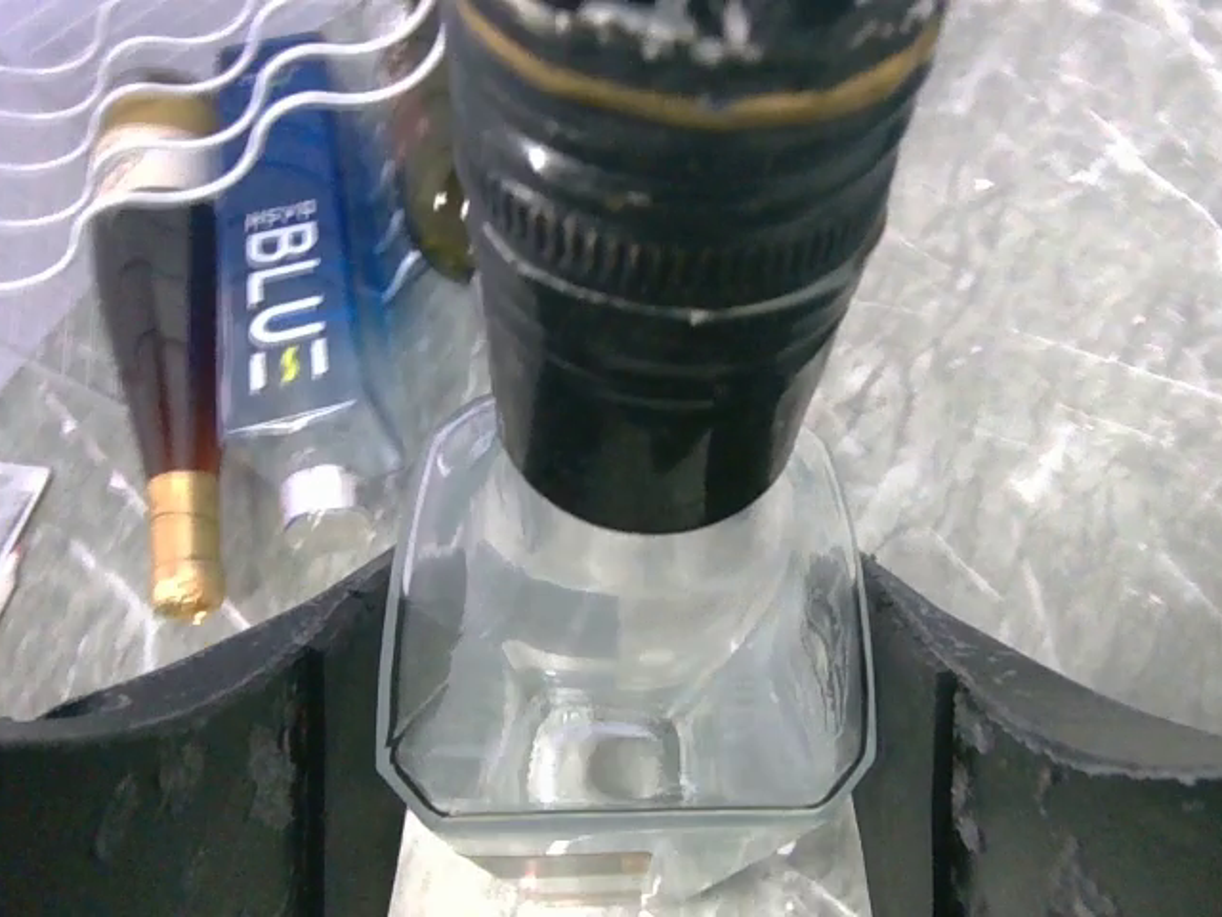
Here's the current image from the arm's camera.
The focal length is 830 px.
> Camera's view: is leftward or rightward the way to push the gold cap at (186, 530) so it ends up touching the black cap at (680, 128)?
rightward
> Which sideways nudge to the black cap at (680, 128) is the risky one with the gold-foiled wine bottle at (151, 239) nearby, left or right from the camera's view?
left
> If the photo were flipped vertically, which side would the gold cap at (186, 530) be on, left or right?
left
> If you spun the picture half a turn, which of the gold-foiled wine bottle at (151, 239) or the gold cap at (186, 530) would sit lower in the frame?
the gold-foiled wine bottle
